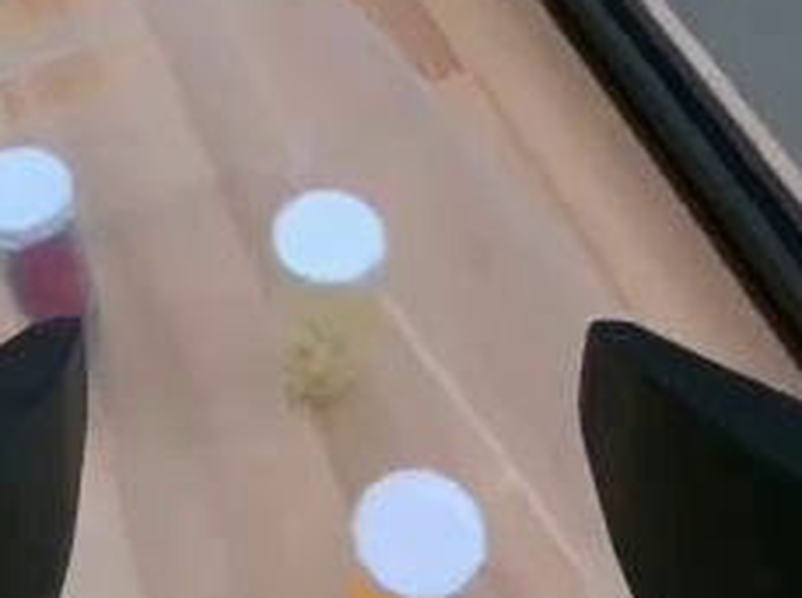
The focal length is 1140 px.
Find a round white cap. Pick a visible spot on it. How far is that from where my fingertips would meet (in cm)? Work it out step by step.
Where the fingertips would meet: pixel (350, 361), depth ≈ 10.9 cm
Round white cap: pixel (415, 526), depth ≈ 22.7 cm
Ahead = object depth - fingertip depth = 22.7 - 10.9 = 11.8 cm
Right of the fingertips ≈ 2.4 cm
Down from the fingertips ≈ 5.3 cm
Distance = √(ahead² + right² + down²) = √(11.8² + 2.4² + 5.3²) = 13.2 cm
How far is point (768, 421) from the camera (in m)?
0.081
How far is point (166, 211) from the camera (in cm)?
35.6
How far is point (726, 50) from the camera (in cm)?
151.4
